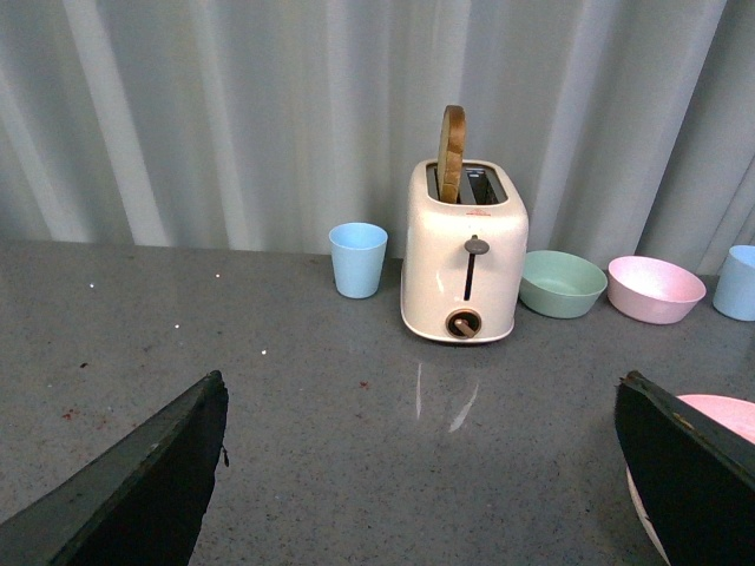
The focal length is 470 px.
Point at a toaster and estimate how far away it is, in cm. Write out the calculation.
Location: (463, 268)
Edge pixels: (406, 246), (523, 256)
Size in pixels = sqrt((523 - 406)^2 + (256 - 246)^2) = 117 px
Actual size ≈ 12.7 cm
Depth = focal length * actual size / size in pixels = 470 * 12.7 / 117 = 51.0 cm
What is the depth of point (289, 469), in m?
0.408
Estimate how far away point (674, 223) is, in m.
0.693
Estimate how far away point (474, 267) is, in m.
0.491
